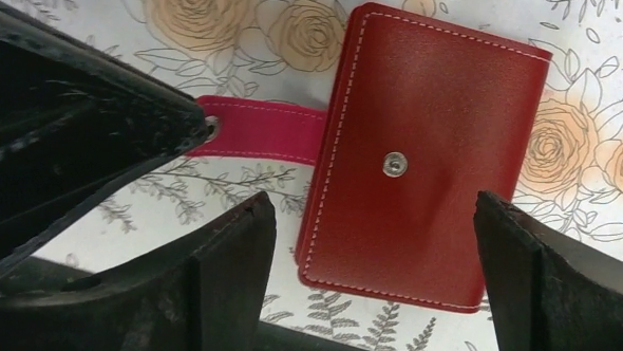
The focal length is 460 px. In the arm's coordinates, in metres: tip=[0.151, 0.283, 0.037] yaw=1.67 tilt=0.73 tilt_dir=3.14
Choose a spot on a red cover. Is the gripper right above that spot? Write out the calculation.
Red cover: pixel (439, 84)
Going straight down, the gripper lands at: (371, 191)
Gap right in the image ≈ 0.025 m
Gap up in the image ≈ 0.038 m
Image right, in the arm's axes = (cos(yaw), sin(yaw)) = (cos(1.67), sin(1.67)) = (-0.099, 0.995)
Image up, in the arm's axes = (-sin(yaw), cos(yaw)) = (-0.995, -0.099)
Move = gap right × image right + gap up × image up = 0.025 × (-0.099, 0.995) + 0.038 × (-0.995, -0.099) = (-0.040, 0.021) m
New position = tip + move = (0.151, 0.283) + (-0.040, 0.021) = (0.111, 0.304) m
Length of the move = √((-0.040)² + 0.021²) = 0.045 m
Lined up (within 0.02 m)? 0.045 ≥ 0.02, so no
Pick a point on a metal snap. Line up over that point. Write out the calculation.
Metal snap: pixel (396, 160)
Going straight down, the gripper lands at: (371, 191)
Gap right in the image ≈ 0.009 m
Gap up in the image ≈ 0.011 m
Image right, in the arm's axes = (cos(yaw), sin(yaw)) = (cos(1.67), sin(1.67)) = (-0.099, 0.995)
Image up, in the arm's axes = (-sin(yaw), cos(yaw)) = (-0.995, -0.099)
Move = gap right × image right + gap up × image up = 0.009 × (-0.099, 0.995) + 0.011 × (-0.995, -0.099) = (-0.012, 0.008) m
New position = tip + move = (0.151, 0.283) + (-0.012, 0.008) = (0.139, 0.291) m
Length of the move = √((-0.012)² + 0.008²) = 0.014 m
Lined up to begin with (within 0.02 m)? 0.014 < 0.02, so yes
